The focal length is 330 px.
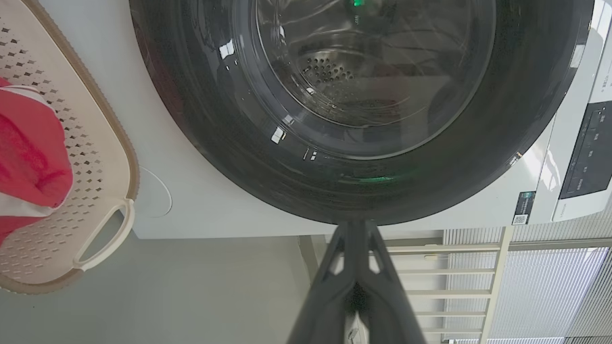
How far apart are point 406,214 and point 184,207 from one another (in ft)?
1.14

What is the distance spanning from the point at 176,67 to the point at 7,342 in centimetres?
39.6

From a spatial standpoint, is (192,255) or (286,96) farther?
(192,255)

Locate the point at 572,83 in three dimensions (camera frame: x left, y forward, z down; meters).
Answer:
(-0.308, 0.340, -0.104)

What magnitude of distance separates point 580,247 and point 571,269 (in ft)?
0.53

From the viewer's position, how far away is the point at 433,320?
192.6 cm

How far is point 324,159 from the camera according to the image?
1.444 ft

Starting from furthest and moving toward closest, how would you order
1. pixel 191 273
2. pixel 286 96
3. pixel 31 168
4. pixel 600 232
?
pixel 600 232
pixel 191 273
pixel 286 96
pixel 31 168

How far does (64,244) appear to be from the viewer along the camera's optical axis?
40.6 centimetres

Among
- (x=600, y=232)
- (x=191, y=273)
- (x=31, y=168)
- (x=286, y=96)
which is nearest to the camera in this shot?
(x=31, y=168)

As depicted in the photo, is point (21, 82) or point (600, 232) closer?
point (21, 82)

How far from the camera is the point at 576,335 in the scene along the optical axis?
1821 mm

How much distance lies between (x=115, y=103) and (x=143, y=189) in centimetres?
14.1

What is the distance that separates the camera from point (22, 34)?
375 millimetres

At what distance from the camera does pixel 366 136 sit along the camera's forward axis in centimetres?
44.6

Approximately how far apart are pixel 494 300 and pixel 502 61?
1810 mm

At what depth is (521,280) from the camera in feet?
5.45

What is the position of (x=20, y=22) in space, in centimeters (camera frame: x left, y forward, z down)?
(28.9, 36.6, -15.2)

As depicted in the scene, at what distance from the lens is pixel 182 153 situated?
49.8 cm

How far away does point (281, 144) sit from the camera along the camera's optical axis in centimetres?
43.9

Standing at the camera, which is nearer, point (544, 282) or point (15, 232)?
point (15, 232)

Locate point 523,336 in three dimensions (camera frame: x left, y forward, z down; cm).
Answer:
(-139.5, 192.0, 107.4)

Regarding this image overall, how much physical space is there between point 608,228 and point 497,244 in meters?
0.54
